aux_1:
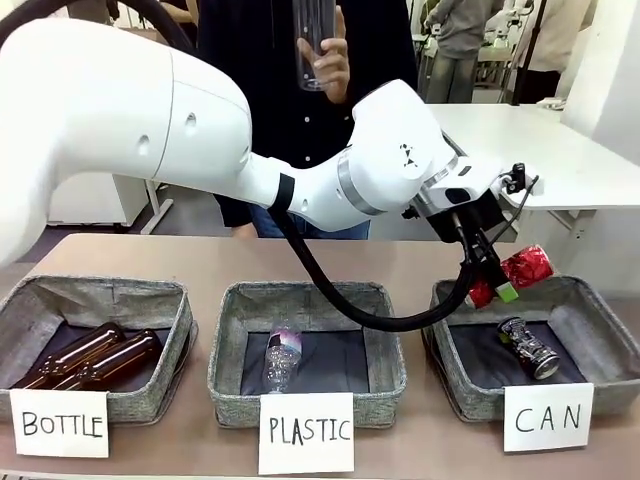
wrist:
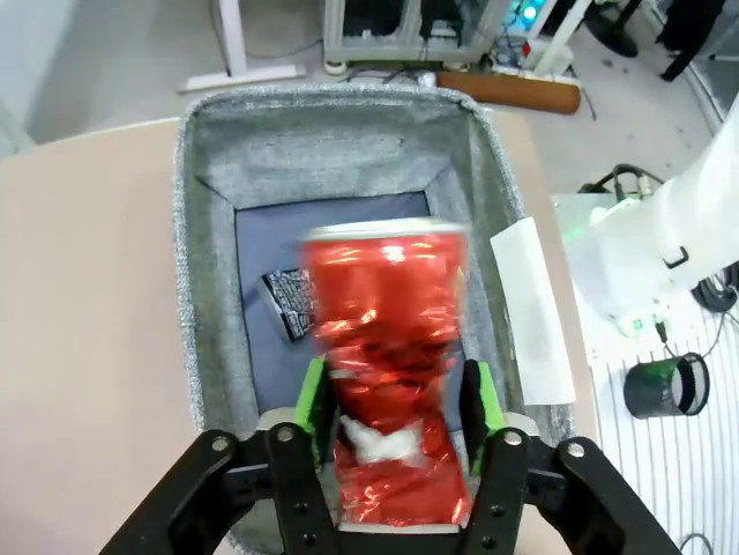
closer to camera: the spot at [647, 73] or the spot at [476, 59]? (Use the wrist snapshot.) the spot at [476, 59]
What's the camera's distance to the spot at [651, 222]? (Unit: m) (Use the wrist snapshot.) 0.38 m
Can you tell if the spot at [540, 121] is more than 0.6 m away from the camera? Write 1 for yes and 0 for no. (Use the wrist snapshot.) 1
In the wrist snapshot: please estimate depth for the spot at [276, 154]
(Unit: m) 0.31 m
